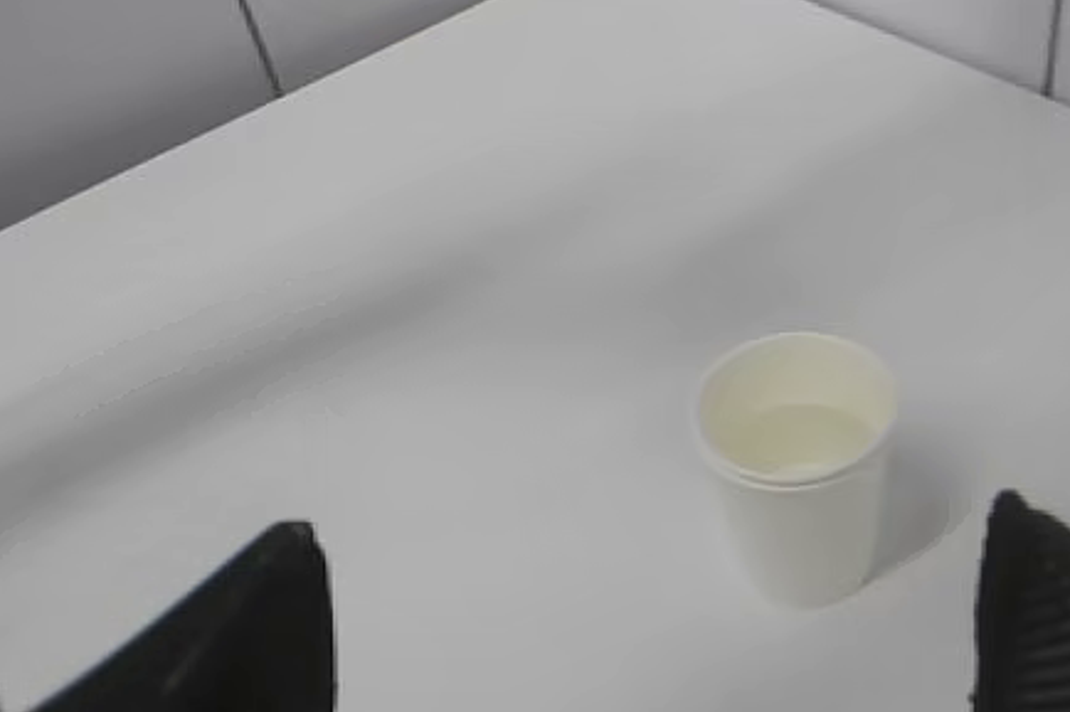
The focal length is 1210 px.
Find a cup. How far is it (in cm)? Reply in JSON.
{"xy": [795, 415], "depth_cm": 47.2}
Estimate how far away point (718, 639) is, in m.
0.473
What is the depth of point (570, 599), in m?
0.498
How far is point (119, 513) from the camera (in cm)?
57.5
